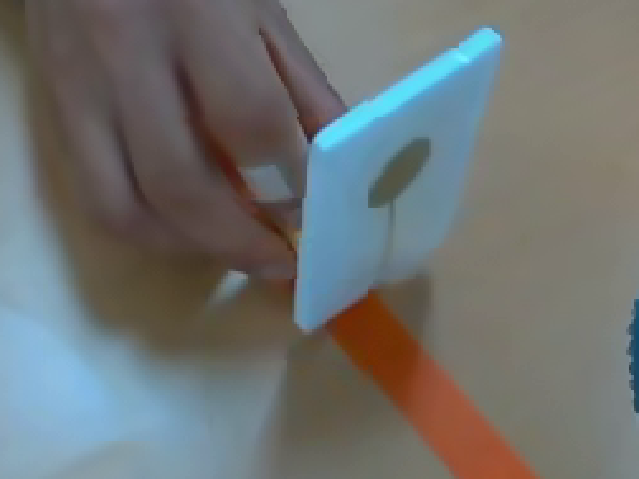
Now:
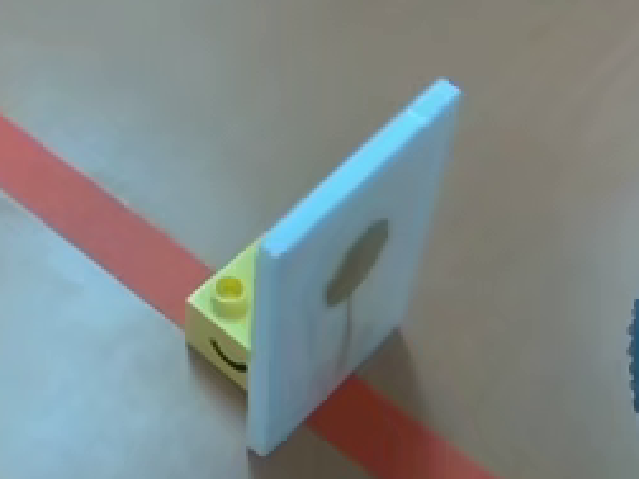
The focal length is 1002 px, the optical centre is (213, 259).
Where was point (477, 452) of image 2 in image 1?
[468, 386]
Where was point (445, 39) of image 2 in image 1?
[531, 45]
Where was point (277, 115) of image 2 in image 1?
[369, 76]
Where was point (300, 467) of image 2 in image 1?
[318, 362]
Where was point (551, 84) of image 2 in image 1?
[615, 104]
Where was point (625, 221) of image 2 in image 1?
out of view
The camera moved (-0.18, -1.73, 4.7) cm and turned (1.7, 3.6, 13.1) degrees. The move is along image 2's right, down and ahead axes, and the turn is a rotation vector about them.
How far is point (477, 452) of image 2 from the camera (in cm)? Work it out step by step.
In image 1: (468, 386)
Lens distortion: small
Corrected for the turn = (468, 386) rotated by (-1.7, -3.6, -13.1) degrees = (428, 361)
Shift in y = 361 - 452 = -91 px
Pixels from centre = 361 - 259 = 102 px
Depth = (focal length × move down - pixels from centre × move ahead) / shift = (1002 × (-1.73) - 102 × 4.7) / (-91) = (-1733.46 - 479.4) / (-91) = -2212.86 / (-91) = 24.3 cm
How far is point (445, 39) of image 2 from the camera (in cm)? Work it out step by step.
In image 1: (531, 45)
Lens distortion: small
Corrected for the turn = (531, 45) rotated by (-1.7, -3.6, -13.1) degrees = (410, 21)
Shift in x = 410 - 445 = -35 px
Pixels from centre = 410 - 213 = 197 px
Depth = (focal length × move right - pixels from centre × move ahead) / shift = (1002 × (-0.18) - 197 × 4.7) / (-35) = (-180.36 - 925.9) / (-35) = -1106.26 / (-35) = 31.6 cm
